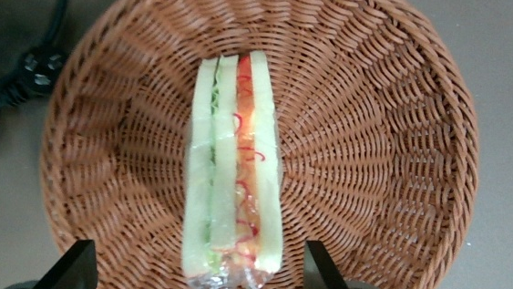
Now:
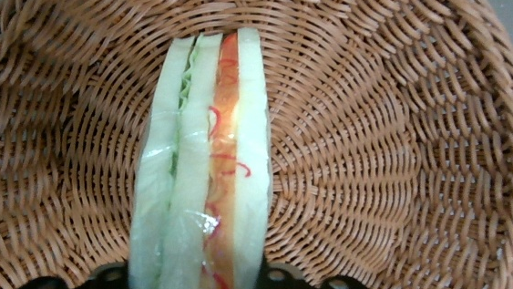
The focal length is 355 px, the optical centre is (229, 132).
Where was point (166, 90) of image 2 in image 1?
[201, 101]
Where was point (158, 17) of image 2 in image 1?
[190, 41]
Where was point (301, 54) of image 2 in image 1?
[299, 67]
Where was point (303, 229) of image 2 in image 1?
[304, 200]
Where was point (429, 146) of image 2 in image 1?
[400, 135]
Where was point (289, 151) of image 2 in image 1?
[291, 141]
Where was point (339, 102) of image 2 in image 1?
[329, 103]
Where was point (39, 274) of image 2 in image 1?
[105, 235]
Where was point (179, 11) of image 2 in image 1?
[207, 36]
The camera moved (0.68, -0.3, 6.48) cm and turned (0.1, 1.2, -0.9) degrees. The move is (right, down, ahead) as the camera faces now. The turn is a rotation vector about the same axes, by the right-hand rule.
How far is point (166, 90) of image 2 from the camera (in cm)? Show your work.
Match in image 1: (201, 101)
Lens distortion: small
Corrected for the turn = (201, 101) rotated by (-0.1, -1.2, 0.9) degrees = (194, 101)
Parallax in x = 194 - 166 = 28 px
Pixels from centre = 194 - 229 = -35 px
Depth = (focal length × move right - pixels from centre × move ahead) / parallax = (355 × 0.68 - (-35) × 6.48) / 28 = (241.4 - (-226.8)) / 28 = 468.2 / 28 = 16.7 cm
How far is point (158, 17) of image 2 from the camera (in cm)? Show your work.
Match in image 1: (190, 41)
Lens distortion: small
Corrected for the turn = (190, 41) rotated by (-0.1, -1.2, 0.9) degrees = (184, 41)
Parallax in x = 184 - 158 = 26 px
Pixels from centre = 184 - 229 = -45 px
Depth = (focal length × move right - pixels from centre × move ahead) / parallax = (355 × 0.68 - (-45) × 6.48) / 26 = (241.4 - (-291.6)) / 26 = 533 / 26 = 20.5 cm
